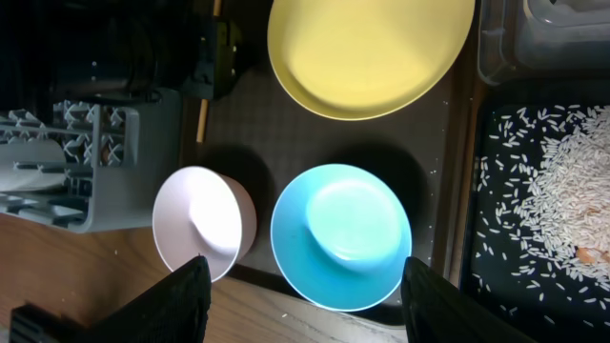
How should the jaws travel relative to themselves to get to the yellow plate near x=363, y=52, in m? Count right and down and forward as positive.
(+0.056, -0.051, +0.236)

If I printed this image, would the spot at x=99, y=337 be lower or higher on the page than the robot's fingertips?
lower

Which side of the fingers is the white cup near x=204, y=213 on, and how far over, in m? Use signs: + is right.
-0.116

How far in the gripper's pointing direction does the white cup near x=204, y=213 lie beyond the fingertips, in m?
0.236

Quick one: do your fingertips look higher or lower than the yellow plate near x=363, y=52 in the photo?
lower

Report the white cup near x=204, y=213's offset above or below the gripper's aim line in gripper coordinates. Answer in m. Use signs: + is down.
+0.126

